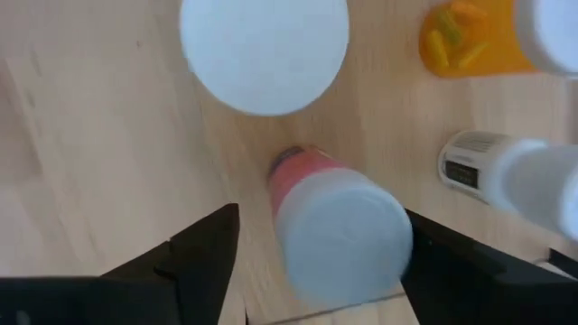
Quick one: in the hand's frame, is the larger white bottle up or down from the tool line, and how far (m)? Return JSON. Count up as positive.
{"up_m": 0.010}

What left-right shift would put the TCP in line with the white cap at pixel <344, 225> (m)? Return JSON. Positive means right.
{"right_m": 0.006}

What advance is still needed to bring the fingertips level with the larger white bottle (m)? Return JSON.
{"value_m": 0.016}

